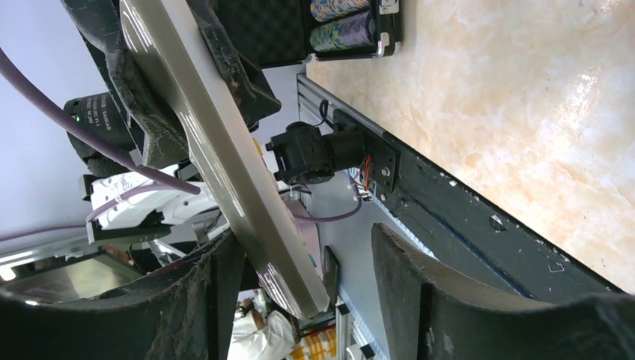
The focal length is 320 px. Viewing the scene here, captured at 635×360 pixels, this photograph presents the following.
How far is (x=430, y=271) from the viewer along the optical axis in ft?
0.29

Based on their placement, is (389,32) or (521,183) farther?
(389,32)

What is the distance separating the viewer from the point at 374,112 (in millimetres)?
489

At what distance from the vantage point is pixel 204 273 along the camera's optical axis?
91 mm

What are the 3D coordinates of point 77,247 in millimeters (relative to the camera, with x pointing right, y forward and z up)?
(-563, 750, -152)

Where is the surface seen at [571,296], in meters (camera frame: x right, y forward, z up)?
(0.212, 0.266, -0.095)

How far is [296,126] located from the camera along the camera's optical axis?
1.620ft

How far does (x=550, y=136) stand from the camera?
253 millimetres

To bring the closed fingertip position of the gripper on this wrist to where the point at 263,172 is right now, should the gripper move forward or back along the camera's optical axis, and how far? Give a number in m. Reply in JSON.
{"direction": "back", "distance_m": 0.041}

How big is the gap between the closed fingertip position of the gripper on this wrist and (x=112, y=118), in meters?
0.17

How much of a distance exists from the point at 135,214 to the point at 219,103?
1.245ft

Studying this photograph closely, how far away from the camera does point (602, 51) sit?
0.687ft

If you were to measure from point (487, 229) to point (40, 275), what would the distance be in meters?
0.76

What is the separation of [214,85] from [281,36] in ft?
1.68

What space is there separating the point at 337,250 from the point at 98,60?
682 millimetres

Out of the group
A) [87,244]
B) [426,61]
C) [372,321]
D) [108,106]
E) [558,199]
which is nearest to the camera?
[108,106]

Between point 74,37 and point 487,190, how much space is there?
690 millimetres

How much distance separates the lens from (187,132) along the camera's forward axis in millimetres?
106

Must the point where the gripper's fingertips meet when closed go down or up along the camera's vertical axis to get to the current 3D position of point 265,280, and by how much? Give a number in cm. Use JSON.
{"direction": "down", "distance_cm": 1.9}

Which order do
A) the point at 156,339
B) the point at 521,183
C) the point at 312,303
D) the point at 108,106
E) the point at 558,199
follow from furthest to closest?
1. the point at 521,183
2. the point at 558,199
3. the point at 108,106
4. the point at 312,303
5. the point at 156,339

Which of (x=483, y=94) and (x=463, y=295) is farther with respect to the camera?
(x=483, y=94)

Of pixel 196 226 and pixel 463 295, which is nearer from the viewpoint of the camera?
pixel 463 295

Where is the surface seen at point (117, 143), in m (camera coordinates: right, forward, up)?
(-0.143, 0.228, 0.027)

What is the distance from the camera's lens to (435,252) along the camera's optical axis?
1.376 ft

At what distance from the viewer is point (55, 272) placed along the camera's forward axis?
0.62m

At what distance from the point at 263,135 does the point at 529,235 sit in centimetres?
62.5

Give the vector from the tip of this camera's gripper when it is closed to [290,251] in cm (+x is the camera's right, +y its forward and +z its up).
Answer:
(-0.6, -3.3, -0.4)
